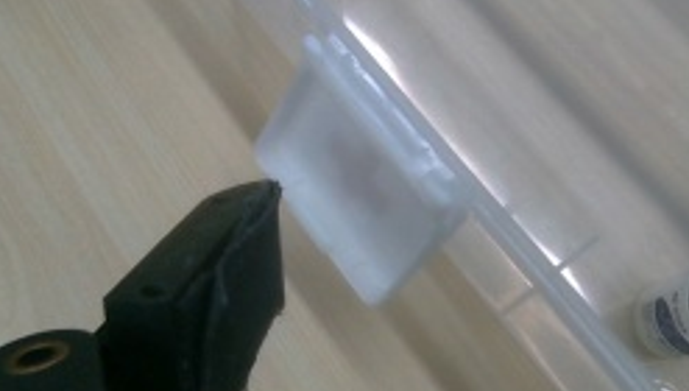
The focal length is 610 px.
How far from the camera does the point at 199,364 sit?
74 millimetres

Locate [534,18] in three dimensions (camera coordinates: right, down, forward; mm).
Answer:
(90, -84, 275)

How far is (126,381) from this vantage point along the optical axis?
7.2cm

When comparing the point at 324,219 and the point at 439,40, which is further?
the point at 439,40

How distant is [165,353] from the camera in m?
0.07

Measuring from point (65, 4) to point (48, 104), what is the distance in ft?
0.17

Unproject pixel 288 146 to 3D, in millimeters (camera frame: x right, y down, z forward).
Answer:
(-18, -16, 205)

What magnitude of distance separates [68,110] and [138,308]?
23.5cm

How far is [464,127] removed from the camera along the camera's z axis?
26.2 cm

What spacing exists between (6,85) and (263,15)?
0.11m

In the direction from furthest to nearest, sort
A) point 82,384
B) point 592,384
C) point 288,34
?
point 288,34 → point 592,384 → point 82,384

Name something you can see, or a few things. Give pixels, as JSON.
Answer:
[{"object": "clear plastic bin", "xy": [364, 174]}]

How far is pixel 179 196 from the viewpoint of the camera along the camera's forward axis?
263mm

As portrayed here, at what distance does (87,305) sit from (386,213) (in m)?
0.14

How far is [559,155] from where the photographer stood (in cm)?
25.5

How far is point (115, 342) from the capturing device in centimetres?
7.1

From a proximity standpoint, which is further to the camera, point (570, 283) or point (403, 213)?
point (570, 283)

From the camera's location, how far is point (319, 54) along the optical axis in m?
0.17
